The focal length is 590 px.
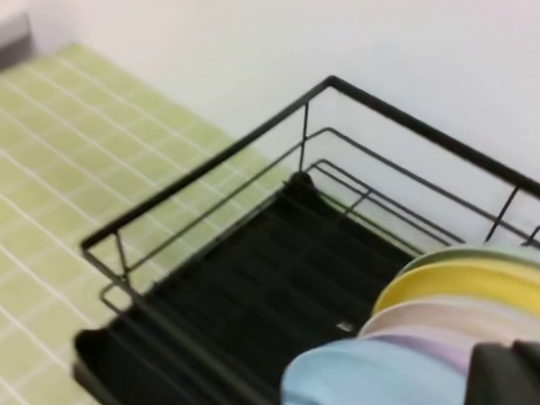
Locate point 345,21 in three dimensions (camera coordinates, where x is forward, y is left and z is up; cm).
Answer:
(60.6, -7.5, 18.0)

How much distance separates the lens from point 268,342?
0.556 metres

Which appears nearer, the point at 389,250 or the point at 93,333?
the point at 93,333

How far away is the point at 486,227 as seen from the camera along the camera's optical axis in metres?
0.636

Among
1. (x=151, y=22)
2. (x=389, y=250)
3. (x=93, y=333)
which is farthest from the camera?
(x=151, y=22)

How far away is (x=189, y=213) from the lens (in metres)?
0.684

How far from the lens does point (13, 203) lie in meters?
0.666

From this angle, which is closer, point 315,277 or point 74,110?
point 315,277

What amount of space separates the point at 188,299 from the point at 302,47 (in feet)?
0.997

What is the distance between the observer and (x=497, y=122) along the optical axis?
55.2 centimetres

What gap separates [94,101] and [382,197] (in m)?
0.416

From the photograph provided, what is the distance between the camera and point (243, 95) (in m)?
0.773

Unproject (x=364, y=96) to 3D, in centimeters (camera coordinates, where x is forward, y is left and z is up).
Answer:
(60.7, -9.5, 10.7)

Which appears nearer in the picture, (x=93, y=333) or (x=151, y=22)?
(x=93, y=333)

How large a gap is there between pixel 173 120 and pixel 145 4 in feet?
0.505

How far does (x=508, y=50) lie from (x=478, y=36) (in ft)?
0.090

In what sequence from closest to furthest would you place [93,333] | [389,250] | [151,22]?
1. [93,333]
2. [389,250]
3. [151,22]

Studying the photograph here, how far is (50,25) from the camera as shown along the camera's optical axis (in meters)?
0.971

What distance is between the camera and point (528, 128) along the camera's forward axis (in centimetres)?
53.8

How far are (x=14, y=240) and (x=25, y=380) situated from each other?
0.172 metres

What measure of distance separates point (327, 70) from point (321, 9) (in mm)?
67

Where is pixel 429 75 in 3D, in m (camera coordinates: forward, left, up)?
(0.575, -0.152, 0.120)

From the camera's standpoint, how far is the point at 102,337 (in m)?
0.528
